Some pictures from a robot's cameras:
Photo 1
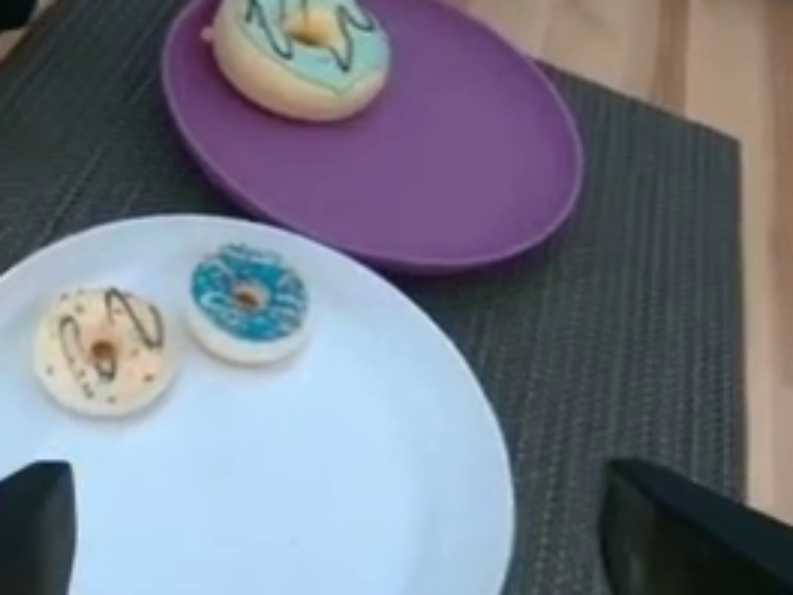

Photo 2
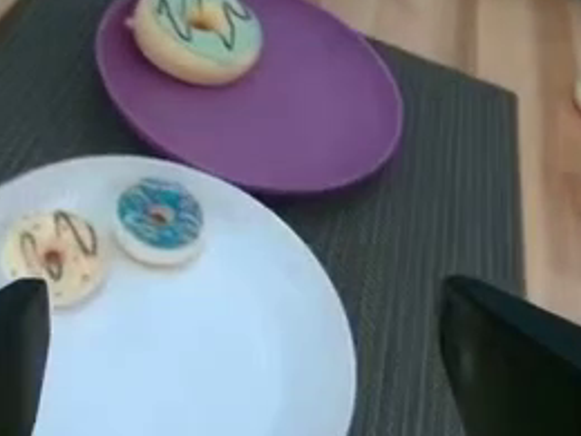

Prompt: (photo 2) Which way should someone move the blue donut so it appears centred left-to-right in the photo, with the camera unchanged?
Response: right

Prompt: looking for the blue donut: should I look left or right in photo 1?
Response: left

